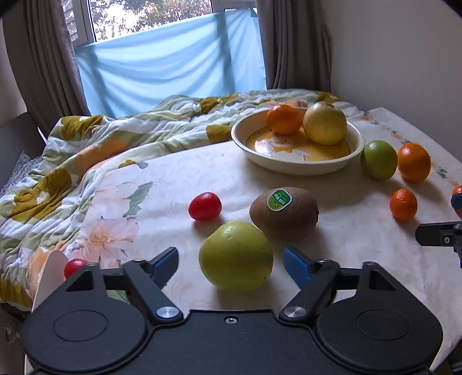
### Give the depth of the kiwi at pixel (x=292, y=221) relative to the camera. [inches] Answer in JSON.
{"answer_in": 6.7}

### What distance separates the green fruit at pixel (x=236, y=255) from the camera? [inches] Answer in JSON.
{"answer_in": 5.2}

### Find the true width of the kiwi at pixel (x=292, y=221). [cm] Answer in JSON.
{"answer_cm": 6.1}

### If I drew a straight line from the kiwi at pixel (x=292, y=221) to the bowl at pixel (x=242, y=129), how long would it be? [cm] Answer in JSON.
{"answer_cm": 20.7}

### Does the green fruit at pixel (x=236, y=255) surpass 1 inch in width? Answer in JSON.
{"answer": true}

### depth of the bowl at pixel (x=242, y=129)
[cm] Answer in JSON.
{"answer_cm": 32.8}

